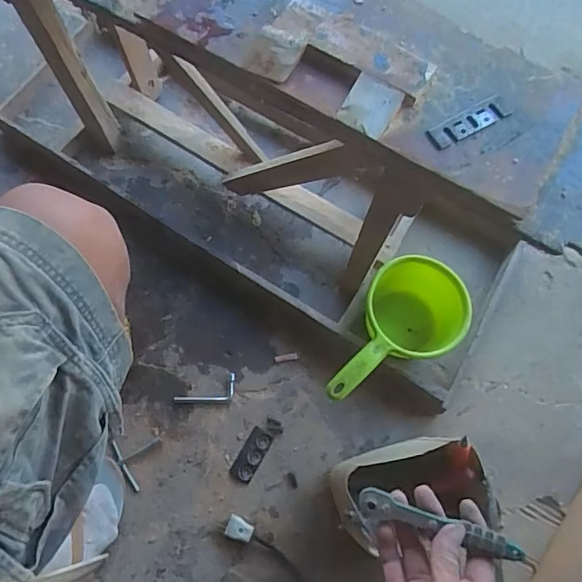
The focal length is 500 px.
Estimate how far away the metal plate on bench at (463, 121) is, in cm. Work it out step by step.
Edge pixels: (431, 143), (502, 106)
Actual size parallel to the image plane ~ 7.6 cm
Apparent size = sqrt((502 - 431)**2 + (143 - 106)**2) = 80 px
Distance from the camera = focal length * actual size / apparent size = 500 * 7.6 / 80 = 47.5 cm
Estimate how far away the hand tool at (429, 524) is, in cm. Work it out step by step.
Edge pixels: (356, 510), (521, 549)
Actual size parallel to the image plane ~ 15.3 cm
Apparent size = sqrt((521 - 356)**2 + (549 - 510)**2) = 170 px
Distance from the camera = focal length * actual size / apparent size = 500 * 15.3 / 170 = 45.0 cm
